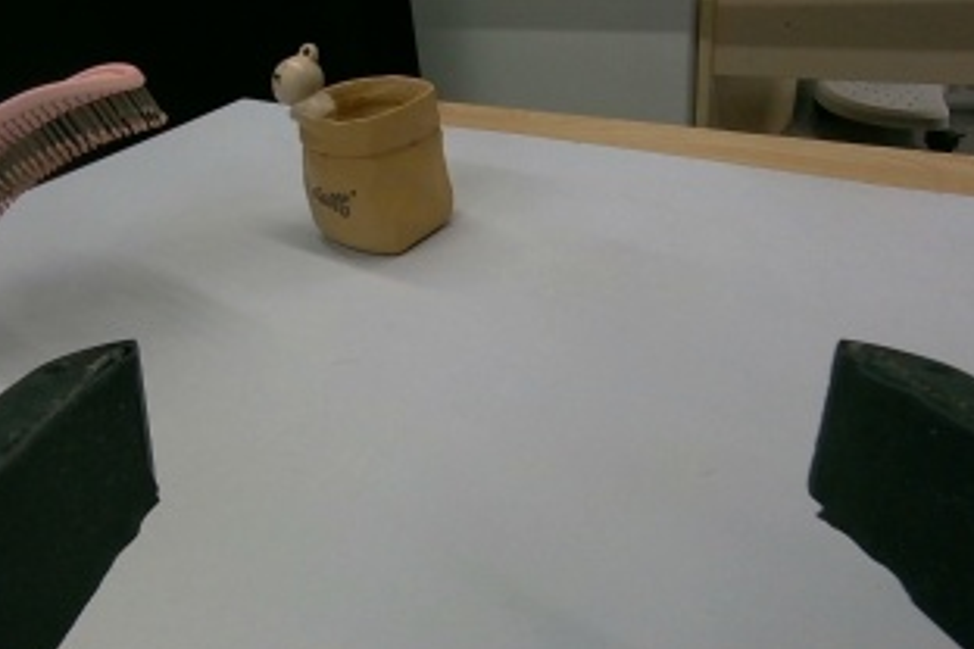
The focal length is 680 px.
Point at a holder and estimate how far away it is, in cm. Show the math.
Pixel: (376, 163)
Endpoints: (303, 179), (445, 154)
Apparent size = √((445 − 303)² + (179 − 154)²) = 144 px
Physical size ≈ 7.8 cm
Distance = focal length × physical size / apparent size = 680 × 7.8 / 144 = 36.8 cm
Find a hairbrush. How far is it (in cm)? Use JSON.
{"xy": [23, 132], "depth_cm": 30.9}
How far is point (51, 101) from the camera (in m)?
0.303
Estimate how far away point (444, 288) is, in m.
0.333
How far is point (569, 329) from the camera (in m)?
0.288
